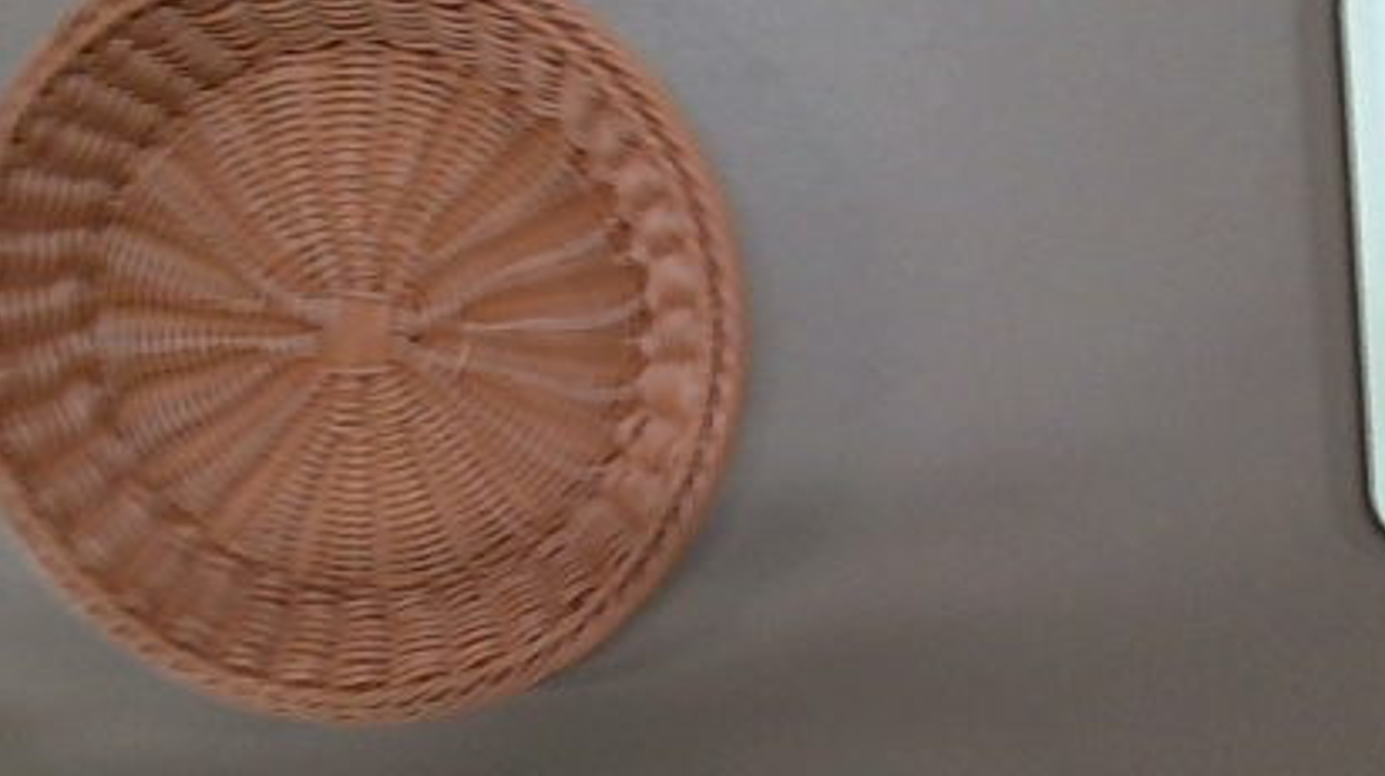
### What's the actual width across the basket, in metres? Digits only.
0.289

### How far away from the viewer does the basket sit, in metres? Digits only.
0.514

